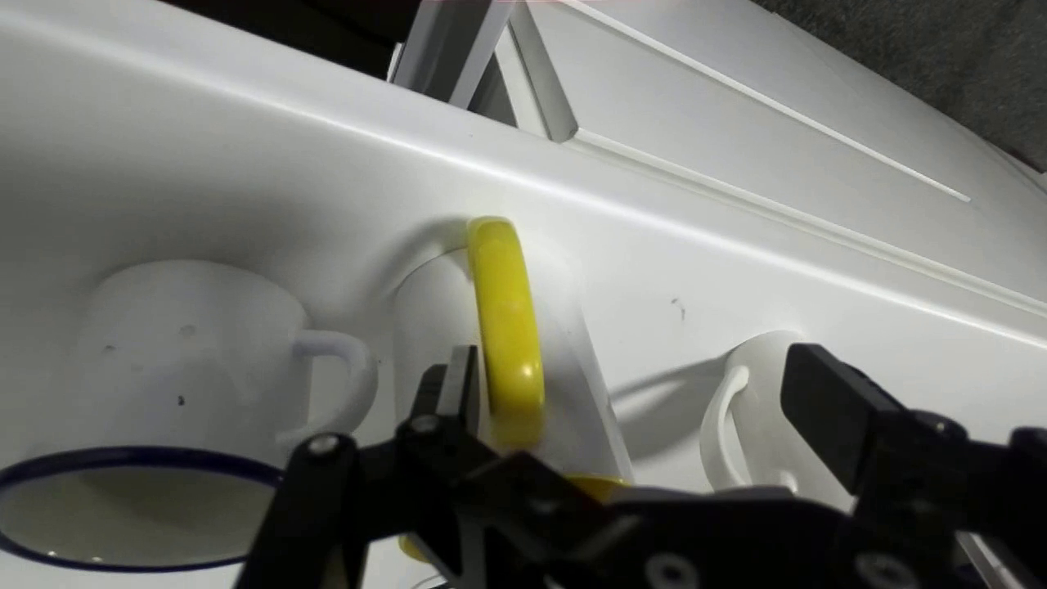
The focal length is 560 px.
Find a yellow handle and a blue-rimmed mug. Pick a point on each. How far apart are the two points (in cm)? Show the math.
Yellow handle: pixel (505, 318), depth ≈ 15.1 cm
Blue-rimmed mug: pixel (171, 389), depth ≈ 16.2 cm
Difference in the image plane ≈ 9.9 cm
Depth difference = 16.2 − 15.1 = 1.1 cm
Straight-line distance = √(difference in the image plane² + depth difference²) = √(9.9² + 1.1²) = 10.0 cm
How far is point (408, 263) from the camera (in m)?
0.219
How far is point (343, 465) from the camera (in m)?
0.101
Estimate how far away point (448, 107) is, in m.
0.205
